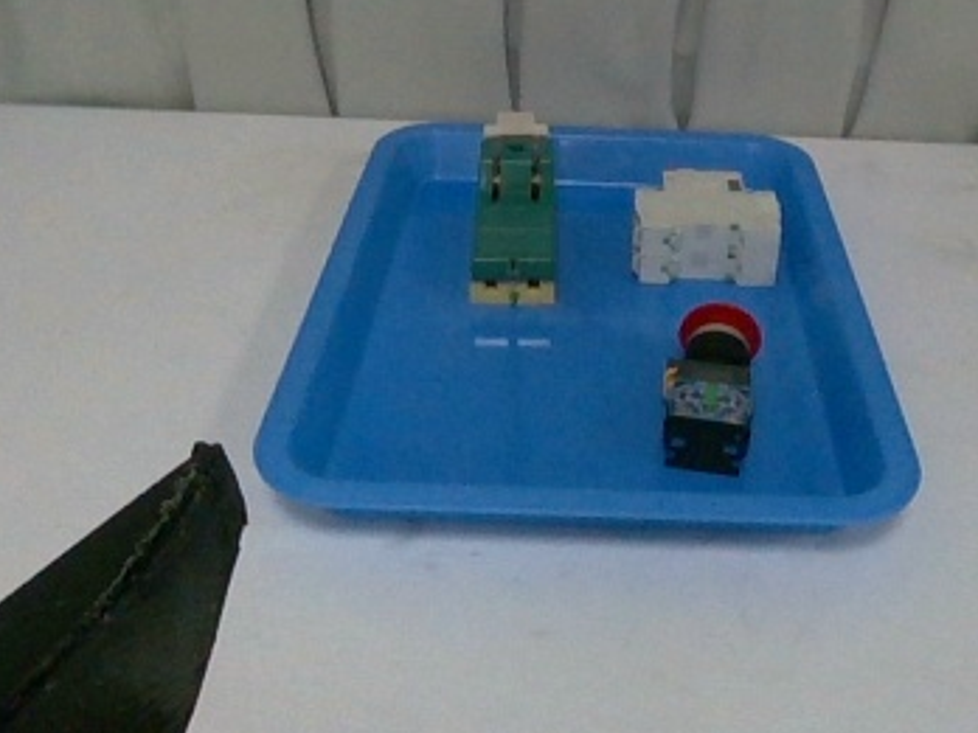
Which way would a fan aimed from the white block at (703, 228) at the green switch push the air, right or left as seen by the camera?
left

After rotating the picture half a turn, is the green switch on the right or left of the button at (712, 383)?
right

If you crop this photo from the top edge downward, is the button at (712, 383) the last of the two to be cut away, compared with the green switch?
yes

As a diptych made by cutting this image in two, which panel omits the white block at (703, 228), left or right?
left

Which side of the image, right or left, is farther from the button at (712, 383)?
left

